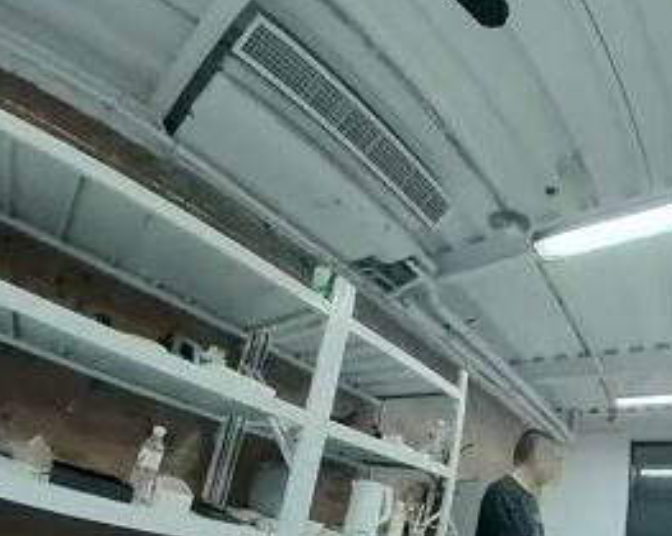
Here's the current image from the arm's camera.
1. Which sits further from the lens, pixel x=123, y=62 or pixel x=116, y=394?
pixel x=123, y=62
2. Which sits further from the lens, pixel x=371, y=501 or pixel x=542, y=192?
pixel x=542, y=192
3. Which sits further from the lens, pixel x=295, y=509 or pixel x=182, y=88?
pixel x=182, y=88
